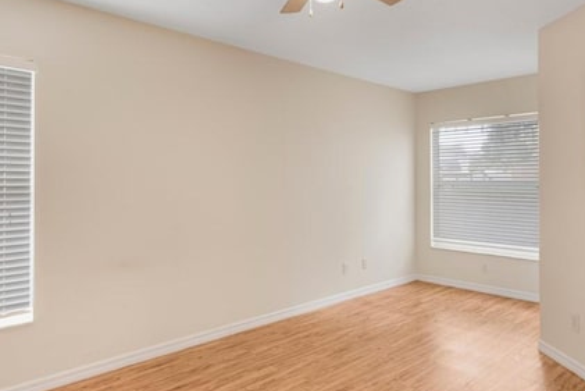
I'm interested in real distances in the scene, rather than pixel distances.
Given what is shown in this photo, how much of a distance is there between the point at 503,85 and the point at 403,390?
3.97 m

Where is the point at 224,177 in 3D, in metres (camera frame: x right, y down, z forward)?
(-0.63, -0.17, 3.87)

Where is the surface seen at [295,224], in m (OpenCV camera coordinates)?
(0.02, 0.30, 4.57)

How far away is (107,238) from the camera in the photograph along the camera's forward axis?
122 inches

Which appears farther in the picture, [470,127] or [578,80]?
[470,127]

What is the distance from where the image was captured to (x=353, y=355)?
360 cm

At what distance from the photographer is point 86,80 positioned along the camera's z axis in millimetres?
2935

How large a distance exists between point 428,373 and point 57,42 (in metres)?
3.55

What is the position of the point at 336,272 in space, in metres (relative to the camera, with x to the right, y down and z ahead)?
(0.50, 0.87, 5.07)

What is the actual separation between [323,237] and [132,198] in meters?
2.33

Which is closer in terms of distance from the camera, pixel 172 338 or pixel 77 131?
pixel 77 131

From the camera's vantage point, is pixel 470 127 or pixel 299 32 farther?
pixel 470 127

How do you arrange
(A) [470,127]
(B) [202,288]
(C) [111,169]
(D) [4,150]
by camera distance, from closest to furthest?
(D) [4,150], (C) [111,169], (B) [202,288], (A) [470,127]

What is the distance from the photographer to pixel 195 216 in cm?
364

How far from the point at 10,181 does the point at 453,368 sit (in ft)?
11.2

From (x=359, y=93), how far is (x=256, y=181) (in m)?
2.02

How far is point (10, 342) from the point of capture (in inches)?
104

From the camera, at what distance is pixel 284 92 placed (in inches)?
173

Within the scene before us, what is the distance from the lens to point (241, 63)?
3.97 m

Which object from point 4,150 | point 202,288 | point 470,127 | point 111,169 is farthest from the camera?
point 470,127

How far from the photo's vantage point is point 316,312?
4721 mm

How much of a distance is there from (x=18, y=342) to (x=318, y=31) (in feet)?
10.4

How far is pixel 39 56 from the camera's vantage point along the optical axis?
2.71 metres
